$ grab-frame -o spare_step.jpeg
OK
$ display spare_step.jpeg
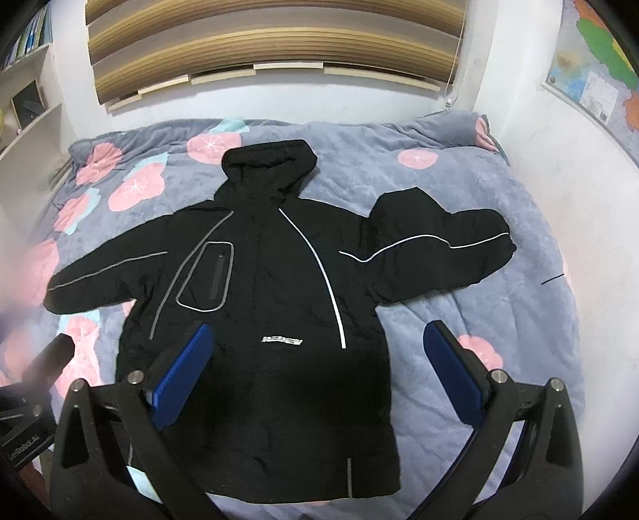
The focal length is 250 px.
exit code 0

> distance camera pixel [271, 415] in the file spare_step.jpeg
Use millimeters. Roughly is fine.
approx. 333 millimeters
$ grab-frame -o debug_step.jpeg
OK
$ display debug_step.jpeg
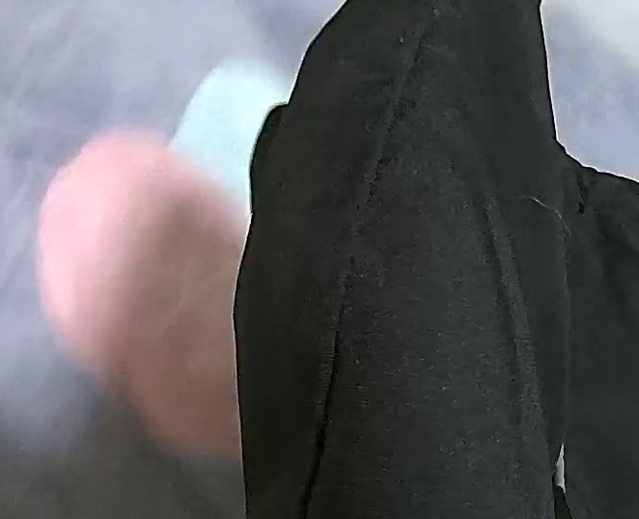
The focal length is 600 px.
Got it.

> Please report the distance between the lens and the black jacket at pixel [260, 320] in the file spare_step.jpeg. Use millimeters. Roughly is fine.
approx. 446 millimeters
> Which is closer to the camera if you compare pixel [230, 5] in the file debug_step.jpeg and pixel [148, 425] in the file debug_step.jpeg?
pixel [148, 425] in the file debug_step.jpeg
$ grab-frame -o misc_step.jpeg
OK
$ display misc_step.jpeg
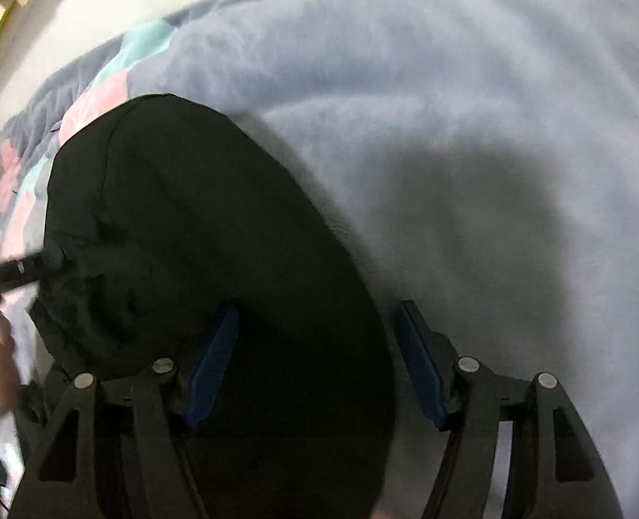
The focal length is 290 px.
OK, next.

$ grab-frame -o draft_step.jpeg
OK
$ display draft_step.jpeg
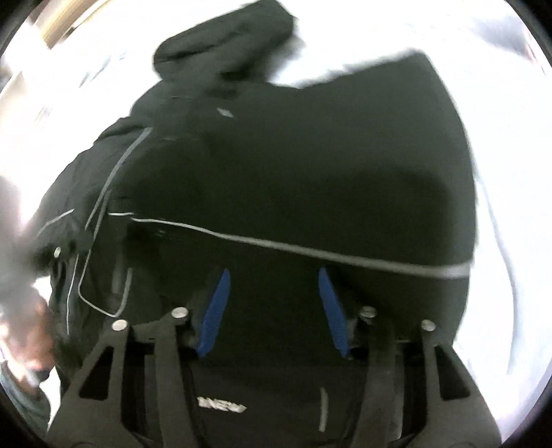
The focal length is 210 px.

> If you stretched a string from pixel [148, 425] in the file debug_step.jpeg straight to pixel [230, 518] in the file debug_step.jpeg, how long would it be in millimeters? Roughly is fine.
approx. 58 millimeters
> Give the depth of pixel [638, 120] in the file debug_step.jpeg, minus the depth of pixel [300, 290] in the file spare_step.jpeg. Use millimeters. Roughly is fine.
302 millimeters
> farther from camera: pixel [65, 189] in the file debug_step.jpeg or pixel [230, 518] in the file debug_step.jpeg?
pixel [65, 189] in the file debug_step.jpeg
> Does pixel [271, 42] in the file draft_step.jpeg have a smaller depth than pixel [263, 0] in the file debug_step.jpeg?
yep
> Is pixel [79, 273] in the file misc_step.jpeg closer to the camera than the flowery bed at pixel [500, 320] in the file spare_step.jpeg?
yep
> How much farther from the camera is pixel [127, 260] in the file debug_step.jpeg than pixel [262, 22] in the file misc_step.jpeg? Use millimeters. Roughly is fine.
101 millimeters
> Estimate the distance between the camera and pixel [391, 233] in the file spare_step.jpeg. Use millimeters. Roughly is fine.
approx. 467 millimeters
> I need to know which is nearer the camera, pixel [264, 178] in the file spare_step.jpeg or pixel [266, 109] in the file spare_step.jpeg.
pixel [264, 178] in the file spare_step.jpeg
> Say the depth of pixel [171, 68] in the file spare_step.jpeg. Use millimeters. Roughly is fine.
approx. 567 millimeters
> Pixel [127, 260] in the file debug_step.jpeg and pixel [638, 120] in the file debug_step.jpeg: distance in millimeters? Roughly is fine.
approx. 775 millimeters
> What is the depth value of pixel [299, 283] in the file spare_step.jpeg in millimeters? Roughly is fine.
approx. 496 millimeters
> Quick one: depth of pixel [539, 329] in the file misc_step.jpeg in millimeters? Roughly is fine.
approx. 119 millimeters
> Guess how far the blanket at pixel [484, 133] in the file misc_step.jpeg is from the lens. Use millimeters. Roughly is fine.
approx. 146 millimeters
